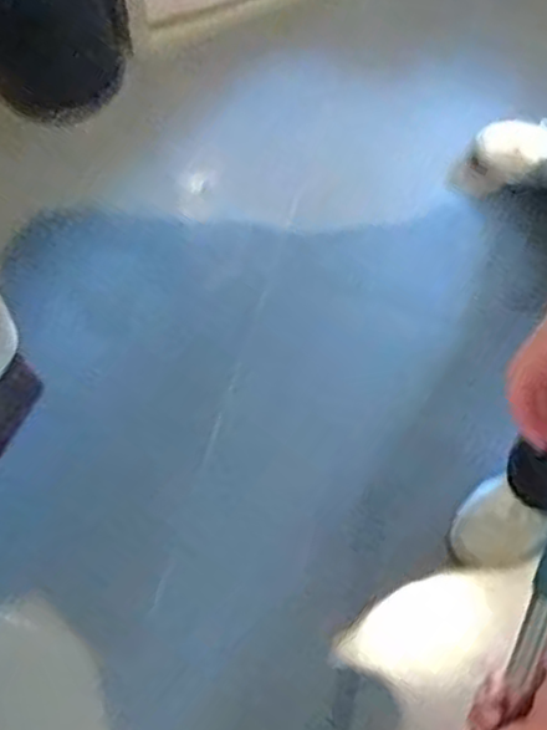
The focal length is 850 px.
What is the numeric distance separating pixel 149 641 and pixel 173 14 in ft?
3.242

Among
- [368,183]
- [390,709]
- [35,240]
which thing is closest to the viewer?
[390,709]

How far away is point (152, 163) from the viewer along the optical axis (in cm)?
149.8

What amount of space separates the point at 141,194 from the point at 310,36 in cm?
44.5

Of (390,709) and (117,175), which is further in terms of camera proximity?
(117,175)

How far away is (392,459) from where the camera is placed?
1.366 meters

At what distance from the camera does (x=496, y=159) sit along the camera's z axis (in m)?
1.337

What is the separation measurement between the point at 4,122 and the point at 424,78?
2.598 ft

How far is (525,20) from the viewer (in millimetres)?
1627

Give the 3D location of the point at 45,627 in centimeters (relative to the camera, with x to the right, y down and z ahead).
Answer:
(-30.7, 35.3, 119.3)

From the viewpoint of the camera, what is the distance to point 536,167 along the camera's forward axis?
130.1 centimetres

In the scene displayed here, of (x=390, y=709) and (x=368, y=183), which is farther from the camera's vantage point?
(x=368, y=183)

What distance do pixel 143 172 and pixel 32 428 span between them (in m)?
0.493

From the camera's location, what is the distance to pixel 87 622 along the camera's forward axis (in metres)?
1.205

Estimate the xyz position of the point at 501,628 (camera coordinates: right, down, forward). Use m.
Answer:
(0.318, 0.362, 1.178)

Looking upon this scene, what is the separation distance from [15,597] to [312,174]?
2.869ft

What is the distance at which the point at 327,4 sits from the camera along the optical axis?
1546mm

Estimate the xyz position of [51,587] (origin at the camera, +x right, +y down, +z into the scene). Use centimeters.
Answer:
(-30.4, 30.4, 121.1)

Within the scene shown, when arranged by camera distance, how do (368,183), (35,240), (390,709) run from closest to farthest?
(390,709)
(35,240)
(368,183)

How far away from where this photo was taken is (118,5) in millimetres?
1328

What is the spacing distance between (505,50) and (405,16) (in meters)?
0.216

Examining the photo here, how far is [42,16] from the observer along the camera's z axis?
1221 millimetres

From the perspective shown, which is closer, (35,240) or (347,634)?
(347,634)
